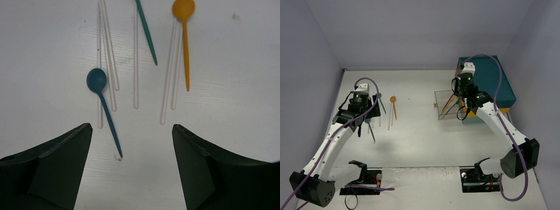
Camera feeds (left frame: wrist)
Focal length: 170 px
1. After a 30 centimeters push forward along its pointing axis, is the end effector still shy of the blue spoon at (105, 109)?
No.
